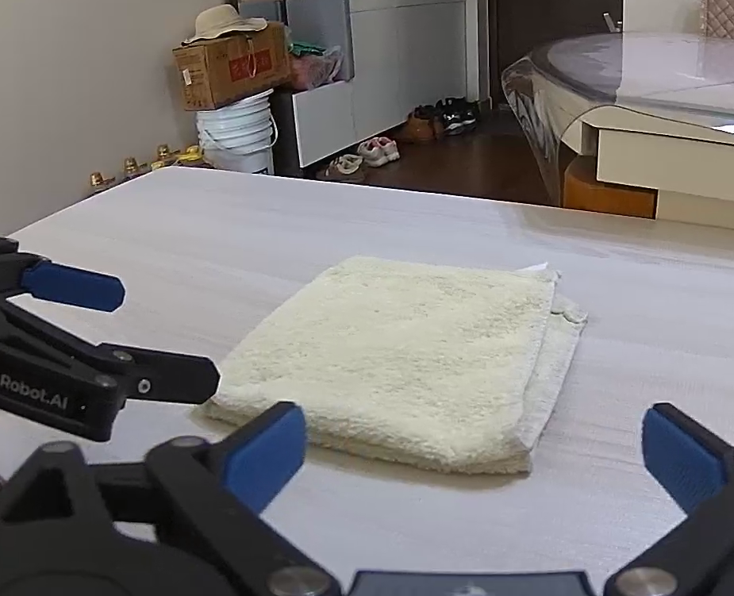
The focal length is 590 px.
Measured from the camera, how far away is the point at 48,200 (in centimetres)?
178.9

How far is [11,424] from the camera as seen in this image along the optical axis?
274 millimetres

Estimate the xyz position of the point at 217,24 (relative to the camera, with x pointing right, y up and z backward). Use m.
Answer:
(-0.605, 1.022, -2.047)

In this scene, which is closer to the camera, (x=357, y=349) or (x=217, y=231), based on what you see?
(x=357, y=349)

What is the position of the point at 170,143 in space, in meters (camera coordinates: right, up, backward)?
(-0.783, 0.586, -2.168)

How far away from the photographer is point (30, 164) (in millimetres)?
1700

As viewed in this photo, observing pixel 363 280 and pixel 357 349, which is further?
pixel 363 280

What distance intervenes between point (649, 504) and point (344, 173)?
7.749ft

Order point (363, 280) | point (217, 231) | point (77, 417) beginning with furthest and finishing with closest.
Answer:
point (217, 231), point (363, 280), point (77, 417)

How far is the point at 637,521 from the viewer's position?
0.184m

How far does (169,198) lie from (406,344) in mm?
386

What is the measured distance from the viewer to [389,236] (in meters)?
0.425

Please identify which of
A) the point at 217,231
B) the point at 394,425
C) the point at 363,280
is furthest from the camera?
the point at 217,231

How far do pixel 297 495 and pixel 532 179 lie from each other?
2.342 meters

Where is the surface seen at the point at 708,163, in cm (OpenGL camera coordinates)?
(23.5, 9.4, -35.5)

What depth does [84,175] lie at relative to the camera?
6.192 feet

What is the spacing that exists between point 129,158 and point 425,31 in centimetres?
171.6

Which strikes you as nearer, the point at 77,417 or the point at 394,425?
the point at 77,417

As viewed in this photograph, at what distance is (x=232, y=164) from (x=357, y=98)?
74.0 cm

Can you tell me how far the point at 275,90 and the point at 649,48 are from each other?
185.6 cm

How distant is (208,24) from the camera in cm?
205.0

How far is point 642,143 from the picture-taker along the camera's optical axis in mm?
375

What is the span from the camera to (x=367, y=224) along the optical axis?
1.472ft
